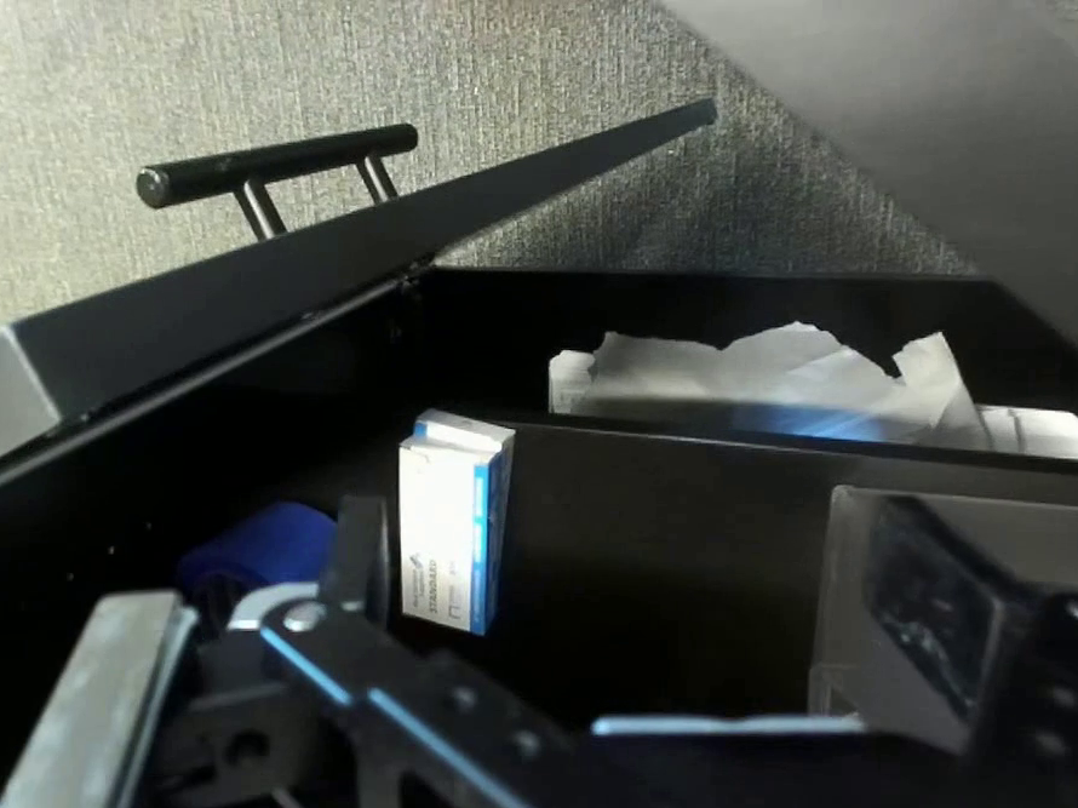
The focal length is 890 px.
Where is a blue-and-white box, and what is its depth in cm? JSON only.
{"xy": [441, 534], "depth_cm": 51.7}
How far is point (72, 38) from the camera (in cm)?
114.5
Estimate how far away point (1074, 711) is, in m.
0.090
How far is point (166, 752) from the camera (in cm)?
9.2
